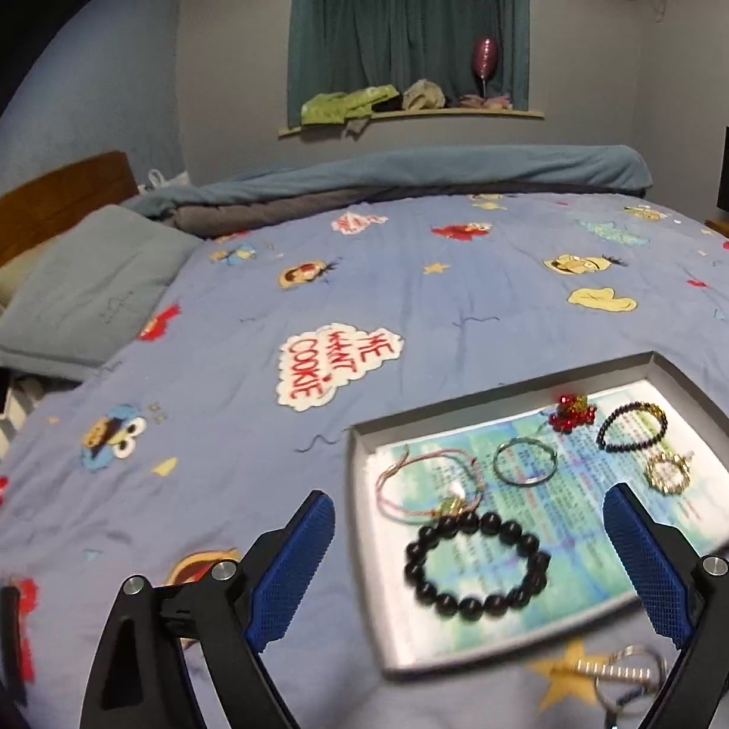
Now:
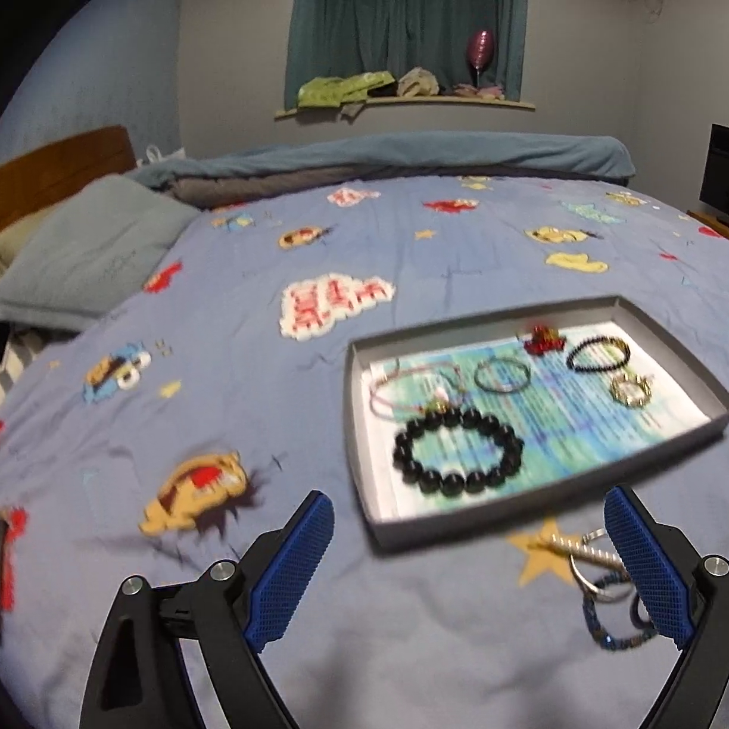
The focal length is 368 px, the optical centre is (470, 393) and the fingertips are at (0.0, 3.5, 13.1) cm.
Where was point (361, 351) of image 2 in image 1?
[366, 435]
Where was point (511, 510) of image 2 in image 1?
[535, 640]
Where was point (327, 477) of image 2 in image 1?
[332, 592]
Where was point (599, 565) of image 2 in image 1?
[625, 682]
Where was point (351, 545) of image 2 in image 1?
[364, 673]
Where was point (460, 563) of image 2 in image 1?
[479, 691]
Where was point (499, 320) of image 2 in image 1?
[520, 393]
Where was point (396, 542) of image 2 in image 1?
[411, 675]
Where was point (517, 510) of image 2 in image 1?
[541, 639]
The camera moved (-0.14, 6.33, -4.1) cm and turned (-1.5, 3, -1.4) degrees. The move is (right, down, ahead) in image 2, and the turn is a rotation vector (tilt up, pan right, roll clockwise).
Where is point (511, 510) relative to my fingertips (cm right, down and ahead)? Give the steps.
Match in image 1: (535, 640)
Lens distortion: too large to triangulate
Depth by eye ≈ 21.2 cm
Right of the camera ≈ 2.5 cm
Down from the camera ≈ 7.0 cm
From the fingertips = (right, down, depth) - fingertips = (2.5, 7.0, 21.2) - (0.0, 3.5, 13.1) = (2.5, 3.5, 8.1) cm
Between the fingers? no
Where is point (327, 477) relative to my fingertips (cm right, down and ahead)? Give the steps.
Match in image 1: (332, 592)
Lens distortion: too large to triangulate
Depth by eye ≈ 24.4 cm
Right of the camera ≈ -10.2 cm
Down from the camera ≈ 6.0 cm
From the fingertips = (right, down, depth) - fingertips = (-10.2, 6.0, 24.4) - (0.0, 3.5, 13.1) = (-10.2, 2.5, 11.3) cm
Between the fingers? no
